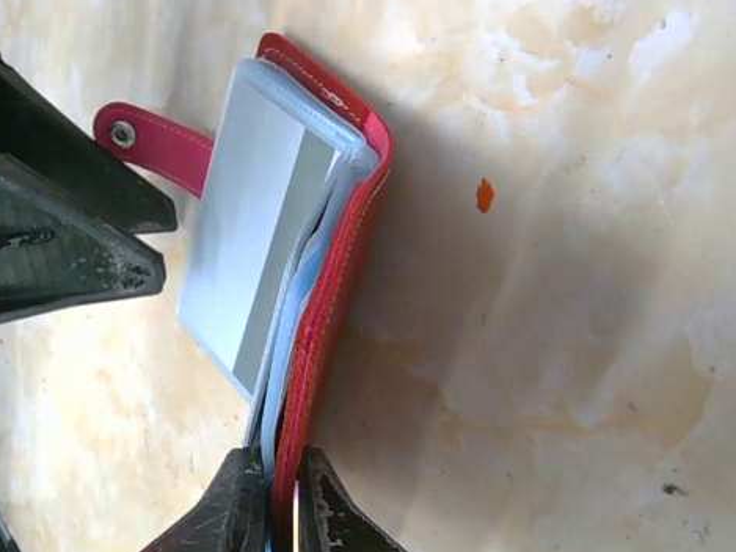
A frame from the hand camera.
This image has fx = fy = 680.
Align with the red cover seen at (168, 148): left or right?
left
Range to the red cover? Answer in inches. Just the number.
9.3
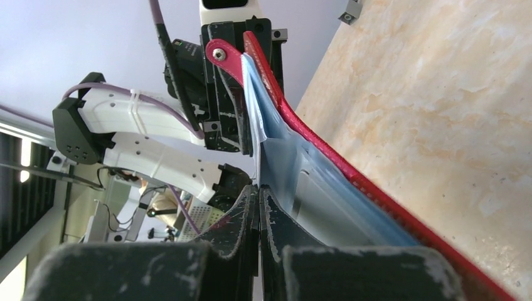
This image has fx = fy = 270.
Align with the red cover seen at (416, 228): left or right?
right
Range to the red cover? Answer in inches. Just the number.
3.5
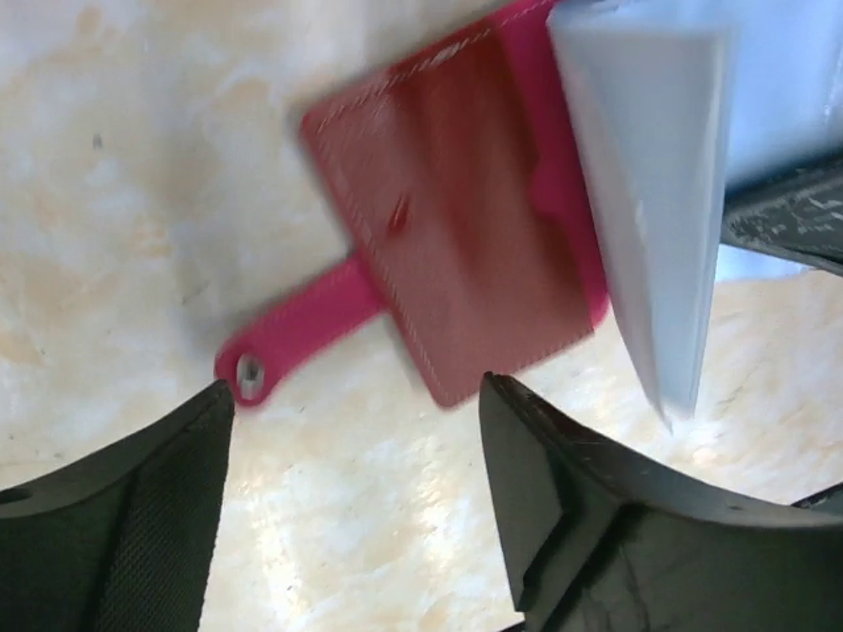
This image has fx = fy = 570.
Range to the red strap seen at (337, 302)? Answer in inches. Just the number.
6.7
